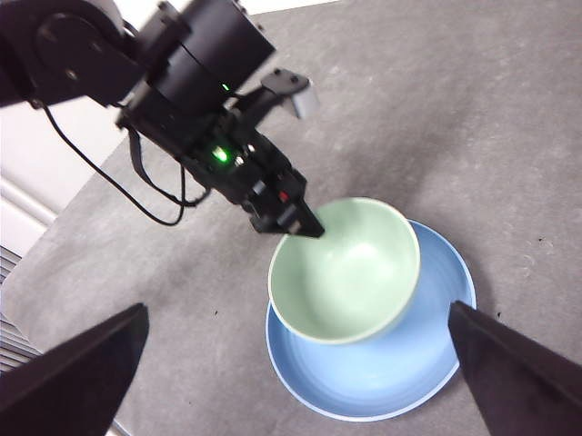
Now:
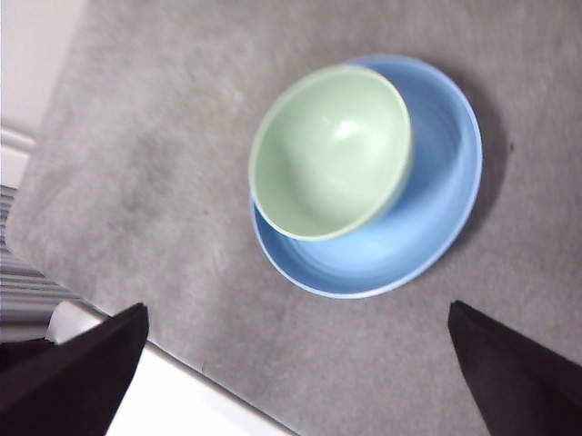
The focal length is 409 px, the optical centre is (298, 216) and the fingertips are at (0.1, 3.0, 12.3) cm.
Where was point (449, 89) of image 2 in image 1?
[451, 253]
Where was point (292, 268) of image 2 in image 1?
[292, 378]
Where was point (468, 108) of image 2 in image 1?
[467, 272]
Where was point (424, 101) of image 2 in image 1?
[427, 256]
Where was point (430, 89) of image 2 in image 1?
[434, 248]
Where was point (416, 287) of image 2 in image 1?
[405, 423]
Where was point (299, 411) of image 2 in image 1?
out of view
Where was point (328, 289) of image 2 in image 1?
[323, 407]
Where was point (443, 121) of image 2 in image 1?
[442, 276]
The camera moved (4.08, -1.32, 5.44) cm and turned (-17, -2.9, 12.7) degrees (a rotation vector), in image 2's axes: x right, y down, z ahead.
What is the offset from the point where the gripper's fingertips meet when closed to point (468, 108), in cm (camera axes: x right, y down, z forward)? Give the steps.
Match in image 1: (467, 272)
Lens distortion: small
With the camera's turn undone = (467, 272) rotated by (17, 2.9, -12.7) degrees = (490, 108)
Disparity in x = 490 - 468 = 22 px
Pixels from centre = 490 - 298 = 192 px
Depth = (focal length · move right - pixels from centre · move ahead) / disparity = (409 · 4.08 - 192 · 5.44) / 22 = (1668.72 - 1044.48) / 22 = 624.24 / 22 = 28.4 cm
Right of the camera = (x - centre x) · depth / focal length = (468 - 298) · 28.4 / 409 = 11.8 cm
Down from the camera = (y - centre y) · depth / focal length = (108 - 216) · 28.4 / 409 = -7.5 cm
Offset = (right, down, depth) - fingertips = (11.8, -7.5, 28.4) - (0.1, 3.0, 12.3) = (11.7, -10.5, 16.1) cm
Between the fingers? no
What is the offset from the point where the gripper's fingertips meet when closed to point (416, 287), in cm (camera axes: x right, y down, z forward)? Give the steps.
Match in image 1: (405, 423)
Lens distortion: small
With the camera's turn undone = (405, 423) rotated by (17, 2.9, -12.7) degrees = (444, 262)
Disparity in x = 444 - 416 = 28 px
Pixels from centre = 444 - 298 = 146 px
Depth = (focal length · move right - pixels from centre · move ahead) / disparity = (409 · 4.08 - 146 · 5.44) / 28 = (1668.72 - 794.24) / 28 = 874.48 / 28 = 31.2 cm
Right of the camera = (x - centre x) · depth / focal length = (416 - 298) · 31.2 / 409 = 9.0 cm
Down from the camera = (y - centre y) · depth / focal length = (287 - 216) · 31.2 / 409 = 5.4 cm
Offset = (right, down, depth) - fingertips = (9.0, 5.4, 31.2) - (0.1, 3.0, 12.3) = (8.9, 2.4, 18.9) cm
Between the fingers? no
